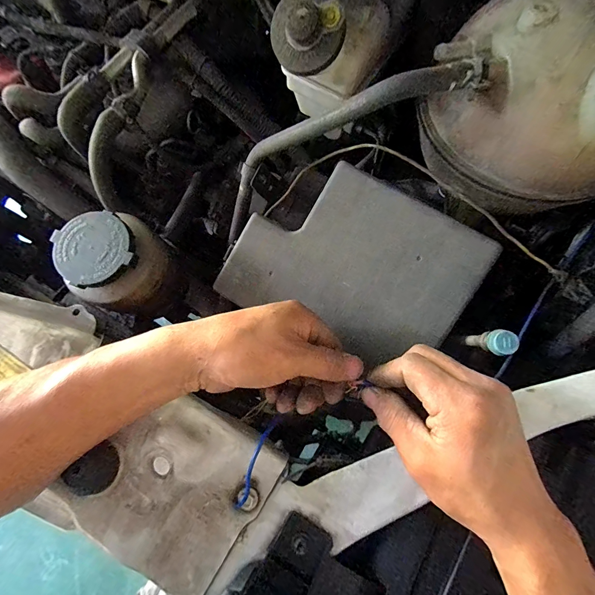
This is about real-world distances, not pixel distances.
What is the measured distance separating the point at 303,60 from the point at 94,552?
5.241 feet

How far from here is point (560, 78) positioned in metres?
0.220

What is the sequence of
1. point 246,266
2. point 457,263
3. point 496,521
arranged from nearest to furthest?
point 496,521 < point 457,263 < point 246,266

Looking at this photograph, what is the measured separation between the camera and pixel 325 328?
10.21 inches

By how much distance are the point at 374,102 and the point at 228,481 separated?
0.316 metres

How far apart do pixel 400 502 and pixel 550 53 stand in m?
0.333

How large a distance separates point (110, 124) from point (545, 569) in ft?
1.747

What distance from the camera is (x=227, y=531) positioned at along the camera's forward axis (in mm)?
259

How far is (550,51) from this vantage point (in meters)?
0.219

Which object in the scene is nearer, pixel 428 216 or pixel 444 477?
pixel 444 477

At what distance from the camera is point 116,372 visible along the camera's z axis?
0.714ft

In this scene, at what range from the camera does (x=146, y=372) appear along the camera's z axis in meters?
0.216

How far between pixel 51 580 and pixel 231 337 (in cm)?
155.2

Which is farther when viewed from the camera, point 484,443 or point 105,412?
point 105,412

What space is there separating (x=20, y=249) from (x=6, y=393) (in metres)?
0.352

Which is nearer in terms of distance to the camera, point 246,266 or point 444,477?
point 444,477

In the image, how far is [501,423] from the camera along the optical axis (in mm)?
188

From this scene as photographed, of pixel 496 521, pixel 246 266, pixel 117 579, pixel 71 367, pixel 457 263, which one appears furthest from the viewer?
pixel 117 579

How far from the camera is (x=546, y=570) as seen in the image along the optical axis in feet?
0.574

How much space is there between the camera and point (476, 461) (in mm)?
184

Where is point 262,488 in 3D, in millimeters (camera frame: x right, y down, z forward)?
(-28, 155, 268)

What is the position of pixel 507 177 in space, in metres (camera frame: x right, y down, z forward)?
(0.170, -0.097, 0.265)

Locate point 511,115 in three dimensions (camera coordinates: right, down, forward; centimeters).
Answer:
(15.7, -13.4, 24.1)
